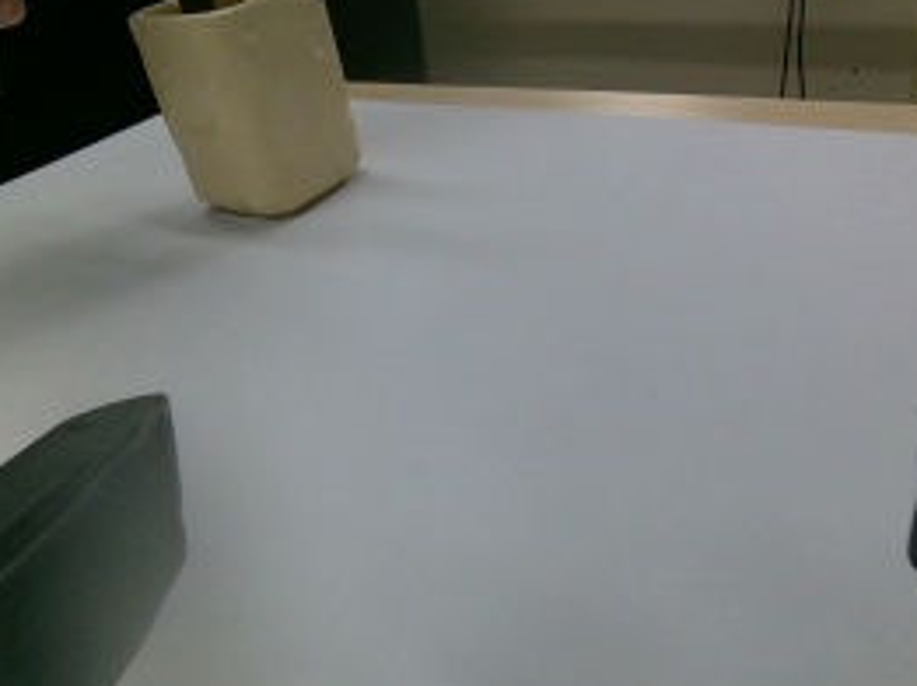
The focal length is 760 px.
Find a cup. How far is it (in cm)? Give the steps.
Location: (243, 61)
Edge pixels: (170, 126), (340, 70)
Size in pixels = √((340 − 170)² + (126 − 70)²) = 179 px
Real size ≈ 9.5 cm
Distance from the camera = focal length × real size ÷ size in pixels = 760 × 9.5 ÷ 179 = 40.3 cm
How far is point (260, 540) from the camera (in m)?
0.225
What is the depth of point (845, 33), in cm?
129.9
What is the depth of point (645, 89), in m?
1.532
